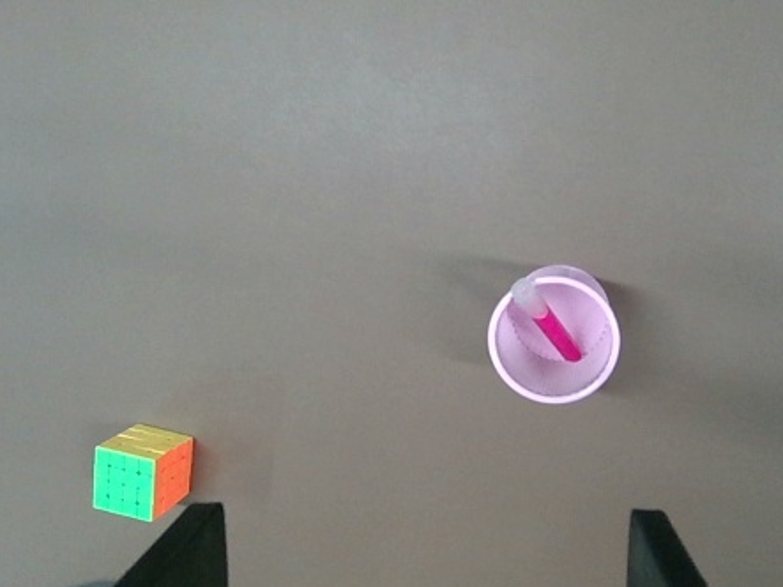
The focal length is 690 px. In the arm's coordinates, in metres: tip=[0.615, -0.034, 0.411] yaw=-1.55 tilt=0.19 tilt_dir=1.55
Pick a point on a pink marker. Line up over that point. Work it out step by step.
Pink marker: at (552, 331)
Going straight down, the gripper lands at: (548, 335)
Error right in the image ≈ 0.003 m
Error up in the image ≈ 0.003 m
Image right, in the arm's axes = (cos(yaw), sin(yaw)) = (cos(-1.55), sin(-1.55)) = (0.021, -1.000)
Image up, in the arm's axes = (-sin(yaw), cos(yaw)) = (1.000, 0.021)
Move = error right * image right + error up * image up = 0.003 * (0.021, -1.000) + 0.003 * (1.000, 0.021) = (0.003, -0.003) m
Target = tip + move = (0.615, -0.034) + (0.003, -0.003) = (0.618, -0.037) m
Length of the move = sqrt(0.003^2 + (-0.003)^2) = 0.004 m
Lined up before the move (within 0.02 m)? 0.004 < 0.02, so yes
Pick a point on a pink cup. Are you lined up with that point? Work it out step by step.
Pink cup: at (501, 356)
Going straight down, the gripper lands at: (548, 335)
Error right in the image ≈ -0.032 m
Error up in the image ≈ -0.012 m
Image right, in the arm's axes = (cos(yaw), sin(yaw)) = (cos(-1.55), sin(-1.55)) = (0.021, -1.000)
Image up, in the arm's axes = (-sin(yaw), cos(yaw)) = (1.000, 0.021)
Move = error right * image right + error up * image up = -0.032 * (0.021, -1.000) + (-0.012) * (1.000, 0.021) = (-0.013, 0.032) m
Target = tip + move = (0.615, -0.034) + (-0.013, 0.032) = (0.602, -0.002) m
Length of the move = sqrt((-0.013)^2 + 0.032^2) = 0.035 m
Lined up (within 0.02 m)? 0.035 >= 0.02, so no
